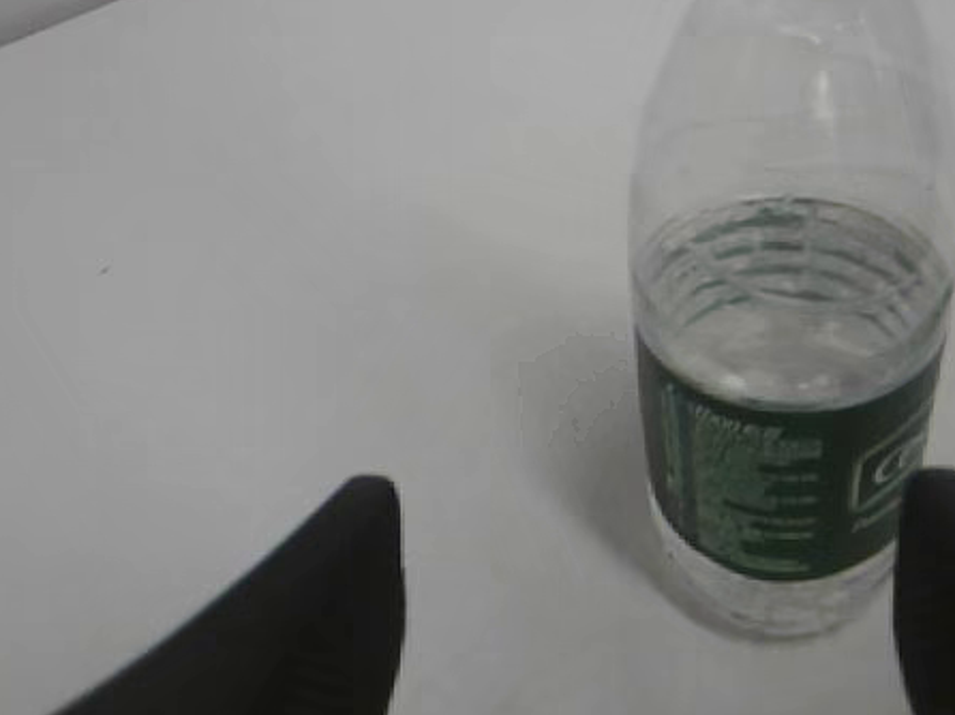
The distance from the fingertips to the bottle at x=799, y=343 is 2.8 inches.
